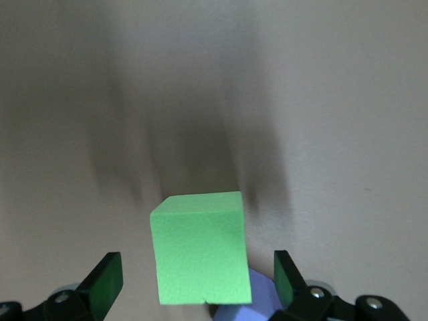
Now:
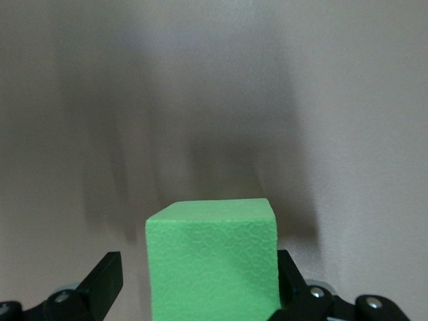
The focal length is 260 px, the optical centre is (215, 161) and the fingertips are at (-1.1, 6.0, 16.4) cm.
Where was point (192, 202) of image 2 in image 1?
[183, 196]
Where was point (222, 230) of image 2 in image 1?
[206, 219]
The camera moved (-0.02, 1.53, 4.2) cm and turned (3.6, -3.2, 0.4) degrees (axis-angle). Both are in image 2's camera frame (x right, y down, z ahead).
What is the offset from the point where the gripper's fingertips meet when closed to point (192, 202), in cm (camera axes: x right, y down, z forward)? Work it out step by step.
Match in image 1: (183, 196)
Lens distortion: small, but there's too little parallax to triangulate reliably
Depth by eye ~ 16.0 cm
Right of the camera = (x - centre x) * depth / focal length = (192 - 215) * 16.0 / 260 = -1.4 cm
Down from the camera = (y - centre y) * depth / focal length = (202 - 161) * 16.0 / 260 = 2.5 cm
Offset = (right, down, depth) - fingertips = (-1.4, 2.5, 16.0) - (-1.1, 6.0, 16.4) = (-0.3, -3.5, -0.4) cm
Would closing now pinch that exact spot? no
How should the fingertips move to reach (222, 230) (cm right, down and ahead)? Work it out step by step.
Match in image 1: (206, 219)
Lens distortion: small
Corrected for the turn = (206, 219) rotated by (-3.6, 3.2, -0.4) degrees = (221, 236)
Shift in y = 236 - 230 = 6 px, too small to triangulate
Depth by eye ~ 10.8 cm
Right of the camera = (x - centre x) * depth / focal length = (222 - 215) * 10.8 / 260 = 0.3 cm
Down from the camera = (y - centre y) * depth / focal length = (230 - 161) * 10.8 / 260 = 2.9 cm
Offset = (right, down, depth) - fingertips = (0.3, 2.9, 10.8) - (-1.1, 6.0, 16.4) = (1.4, -3.1, -5.6) cm
Would closing now pinch that exact spot? no
